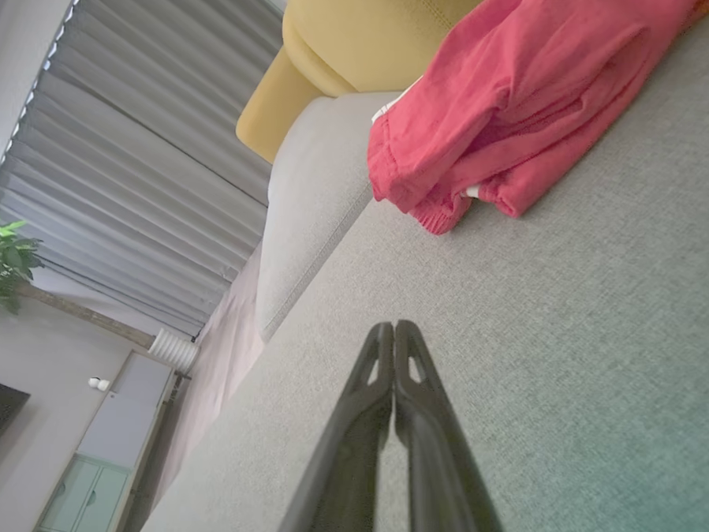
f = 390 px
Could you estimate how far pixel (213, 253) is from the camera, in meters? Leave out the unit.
4.05
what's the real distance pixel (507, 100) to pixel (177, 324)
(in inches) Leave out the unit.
179
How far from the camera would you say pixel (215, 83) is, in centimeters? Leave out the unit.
357
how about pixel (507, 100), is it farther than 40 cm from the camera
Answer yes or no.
no
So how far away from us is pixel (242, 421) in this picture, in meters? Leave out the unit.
0.39
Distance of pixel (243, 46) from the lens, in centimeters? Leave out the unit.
351
